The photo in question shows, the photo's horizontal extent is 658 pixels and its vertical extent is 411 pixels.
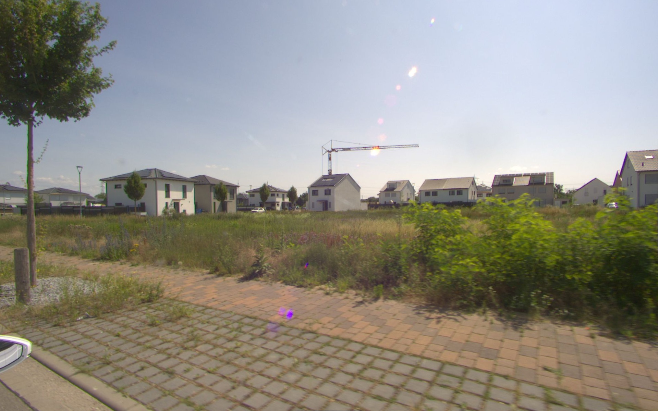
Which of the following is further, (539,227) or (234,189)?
(234,189)

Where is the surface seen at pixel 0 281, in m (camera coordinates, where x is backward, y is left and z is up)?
(-5.97, 5.83, -1.18)

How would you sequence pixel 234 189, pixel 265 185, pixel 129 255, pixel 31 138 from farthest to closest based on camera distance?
pixel 234 189
pixel 265 185
pixel 129 255
pixel 31 138

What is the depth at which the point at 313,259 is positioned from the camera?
22.3 feet

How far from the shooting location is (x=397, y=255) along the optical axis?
221 inches

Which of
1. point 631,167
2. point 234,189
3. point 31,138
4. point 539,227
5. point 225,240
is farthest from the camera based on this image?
point 234,189

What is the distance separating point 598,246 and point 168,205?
2376 inches

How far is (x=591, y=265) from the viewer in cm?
491

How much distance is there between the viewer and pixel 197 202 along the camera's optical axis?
2724 inches

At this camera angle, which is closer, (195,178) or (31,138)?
(31,138)

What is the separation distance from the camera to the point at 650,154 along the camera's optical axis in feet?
172

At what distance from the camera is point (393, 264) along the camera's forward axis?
5788mm

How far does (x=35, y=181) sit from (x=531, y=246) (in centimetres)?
854

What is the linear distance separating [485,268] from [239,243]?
5.96 meters

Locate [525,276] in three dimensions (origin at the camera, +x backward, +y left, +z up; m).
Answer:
(-4.68, -2.73, -0.86)

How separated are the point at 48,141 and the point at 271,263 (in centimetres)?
481

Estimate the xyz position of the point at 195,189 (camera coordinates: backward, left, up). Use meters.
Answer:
(-62.85, 25.09, 3.95)

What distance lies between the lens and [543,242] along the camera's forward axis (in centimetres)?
490

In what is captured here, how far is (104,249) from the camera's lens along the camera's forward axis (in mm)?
9686

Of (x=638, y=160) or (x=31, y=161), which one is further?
(x=638, y=160)

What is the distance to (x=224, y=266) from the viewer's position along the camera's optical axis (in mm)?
7590

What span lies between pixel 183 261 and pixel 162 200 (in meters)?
52.6

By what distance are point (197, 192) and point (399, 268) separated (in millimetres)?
69830
